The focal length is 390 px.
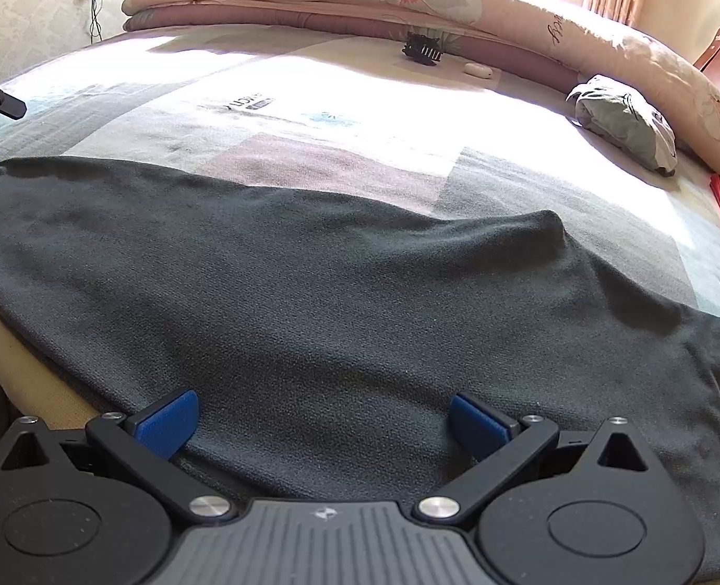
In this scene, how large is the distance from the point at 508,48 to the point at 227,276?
0.814 meters

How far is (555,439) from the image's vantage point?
0.263 feet

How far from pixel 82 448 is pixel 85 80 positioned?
0.732 m

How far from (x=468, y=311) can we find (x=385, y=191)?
0.399ft

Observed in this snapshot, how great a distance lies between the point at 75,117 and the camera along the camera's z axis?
0.352 m

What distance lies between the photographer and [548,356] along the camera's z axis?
0.172 metres

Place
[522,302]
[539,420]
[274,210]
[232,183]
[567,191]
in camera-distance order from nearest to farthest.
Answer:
1. [539,420]
2. [522,302]
3. [274,210]
4. [232,183]
5. [567,191]

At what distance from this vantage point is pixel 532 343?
0.577 feet

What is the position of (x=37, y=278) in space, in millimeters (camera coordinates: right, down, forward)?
(-186, -10, 169)

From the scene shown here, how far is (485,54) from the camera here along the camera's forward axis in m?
0.704

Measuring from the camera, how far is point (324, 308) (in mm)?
173

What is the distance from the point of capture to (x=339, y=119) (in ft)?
1.199

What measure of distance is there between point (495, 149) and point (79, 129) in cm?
44.9

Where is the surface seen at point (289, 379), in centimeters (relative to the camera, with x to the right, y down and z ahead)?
(-2.7, 3.4, 14.8)

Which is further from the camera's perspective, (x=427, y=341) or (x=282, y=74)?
(x=282, y=74)

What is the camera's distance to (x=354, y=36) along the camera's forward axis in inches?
30.35

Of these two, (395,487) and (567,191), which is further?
(567,191)

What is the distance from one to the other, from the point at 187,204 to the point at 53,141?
27.1 cm

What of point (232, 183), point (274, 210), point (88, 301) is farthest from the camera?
point (232, 183)

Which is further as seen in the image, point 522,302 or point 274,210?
point 274,210

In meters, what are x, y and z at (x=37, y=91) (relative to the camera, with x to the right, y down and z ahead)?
(-0.608, -0.403, 0.480)

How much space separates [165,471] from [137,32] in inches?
54.14

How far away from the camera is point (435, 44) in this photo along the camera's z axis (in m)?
0.610
